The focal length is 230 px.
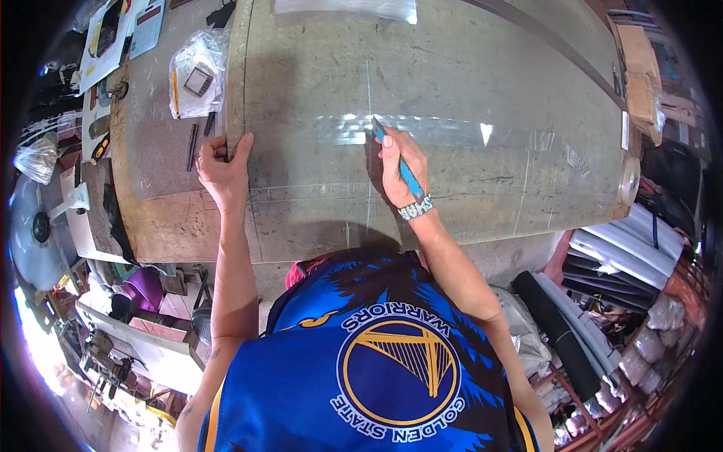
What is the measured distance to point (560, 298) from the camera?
1551 mm

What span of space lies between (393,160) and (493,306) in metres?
0.271

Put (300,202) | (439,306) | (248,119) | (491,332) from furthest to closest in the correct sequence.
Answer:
(300,202) > (248,119) > (491,332) > (439,306)

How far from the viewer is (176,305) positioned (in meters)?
1.386

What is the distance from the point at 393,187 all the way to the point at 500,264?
183.1cm

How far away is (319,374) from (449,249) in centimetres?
25.7

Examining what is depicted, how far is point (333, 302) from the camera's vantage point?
27.6cm

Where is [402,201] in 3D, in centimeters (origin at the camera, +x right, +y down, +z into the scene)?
(5.5, -3.2, 34.3)

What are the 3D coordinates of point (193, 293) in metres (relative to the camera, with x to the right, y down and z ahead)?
(-1.410, 0.575, 1.444)

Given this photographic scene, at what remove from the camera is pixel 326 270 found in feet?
1.220

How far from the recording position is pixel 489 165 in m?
0.434

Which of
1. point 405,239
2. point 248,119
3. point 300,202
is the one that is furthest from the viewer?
point 405,239

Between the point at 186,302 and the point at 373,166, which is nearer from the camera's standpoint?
the point at 373,166

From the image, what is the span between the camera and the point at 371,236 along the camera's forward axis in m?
0.445

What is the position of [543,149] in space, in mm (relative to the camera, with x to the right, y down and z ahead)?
(459, -191, 445)

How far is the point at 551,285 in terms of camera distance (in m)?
1.760

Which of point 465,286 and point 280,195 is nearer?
point 465,286

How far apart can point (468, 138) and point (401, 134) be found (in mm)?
174

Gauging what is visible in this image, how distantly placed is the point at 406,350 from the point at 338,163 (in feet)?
0.995

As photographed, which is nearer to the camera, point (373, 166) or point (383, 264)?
point (383, 264)

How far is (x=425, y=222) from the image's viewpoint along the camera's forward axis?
344mm

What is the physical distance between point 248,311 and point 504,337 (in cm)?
40.2

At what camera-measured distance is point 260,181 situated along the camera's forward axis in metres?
0.364
